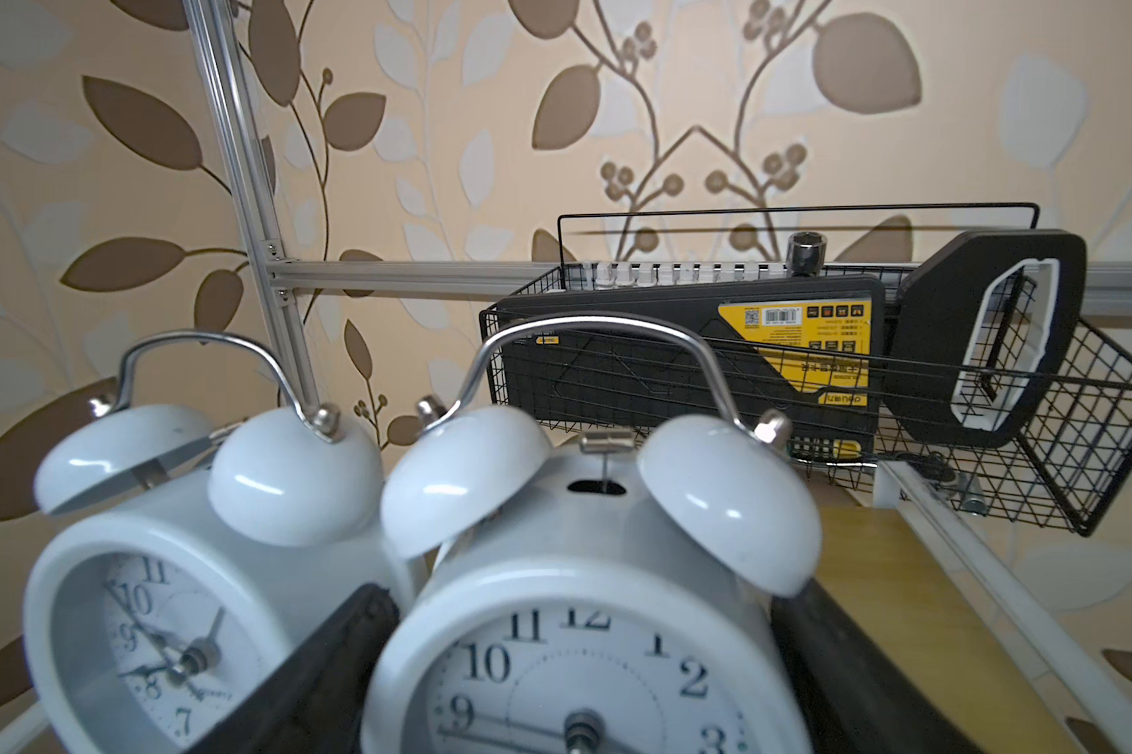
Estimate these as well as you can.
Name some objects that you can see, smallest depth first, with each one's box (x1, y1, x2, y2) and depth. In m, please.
black tool box: [491, 276, 885, 459]; 0.243 m
metal socket: [785, 231, 826, 277]; 0.266 m

